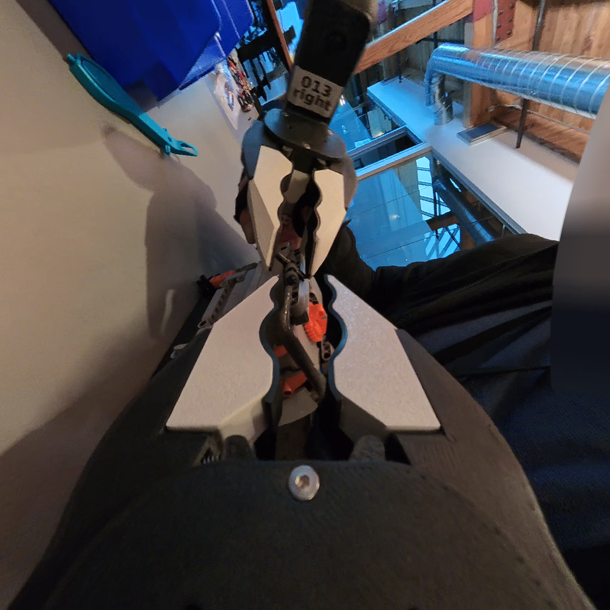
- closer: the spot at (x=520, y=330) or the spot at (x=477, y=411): the spot at (x=477, y=411)
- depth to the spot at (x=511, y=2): 265 cm
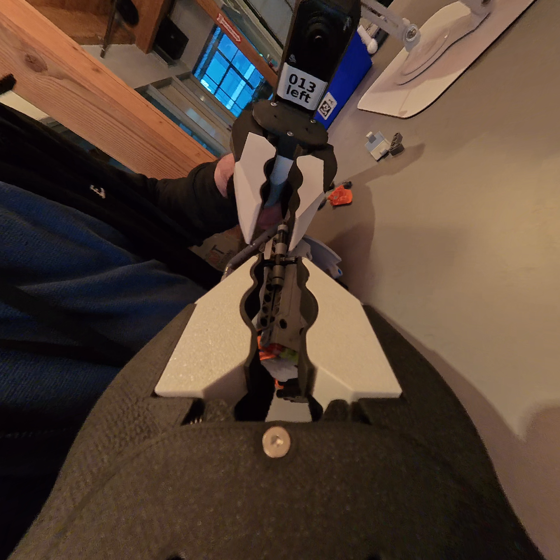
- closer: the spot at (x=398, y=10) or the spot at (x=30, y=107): the spot at (x=398, y=10)
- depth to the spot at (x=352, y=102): 49 cm
